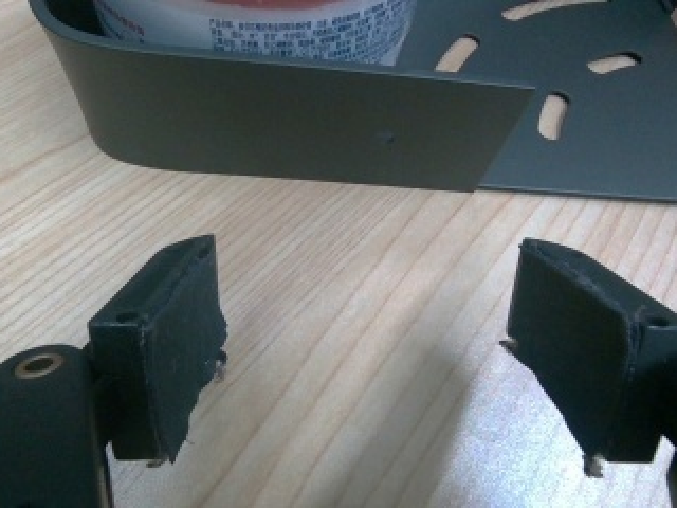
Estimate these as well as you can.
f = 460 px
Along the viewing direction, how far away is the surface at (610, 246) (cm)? 13.9 centimeters.
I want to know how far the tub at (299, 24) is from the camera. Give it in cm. 9.9 centimeters.
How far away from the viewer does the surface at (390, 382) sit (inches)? 4.4 inches.
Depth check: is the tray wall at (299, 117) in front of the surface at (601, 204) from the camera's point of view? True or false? True.
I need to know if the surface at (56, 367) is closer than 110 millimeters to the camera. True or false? True.
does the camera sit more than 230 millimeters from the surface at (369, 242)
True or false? False.
